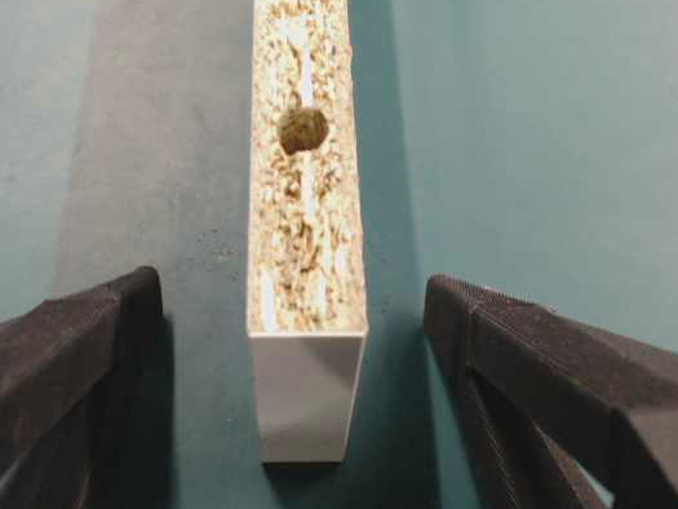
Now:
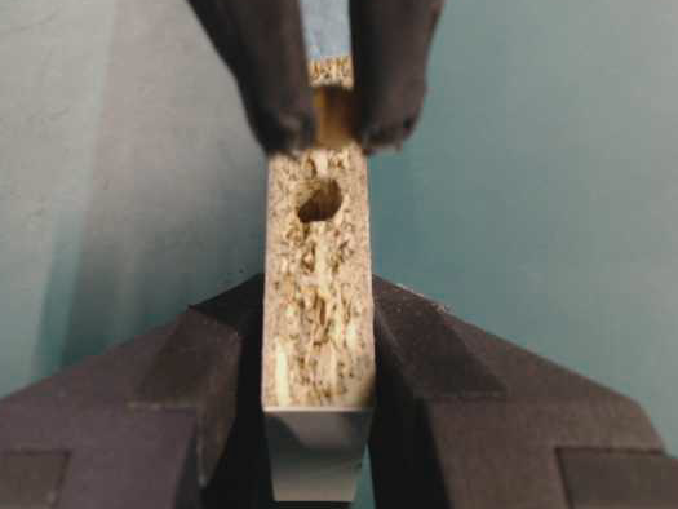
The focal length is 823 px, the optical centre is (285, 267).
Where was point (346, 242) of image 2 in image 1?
moved
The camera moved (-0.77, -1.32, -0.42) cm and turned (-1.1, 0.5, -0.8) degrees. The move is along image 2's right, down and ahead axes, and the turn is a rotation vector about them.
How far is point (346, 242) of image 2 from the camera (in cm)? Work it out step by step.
Match in image 1: it moved, so can't triangulate
Depth ≈ 13.8 cm
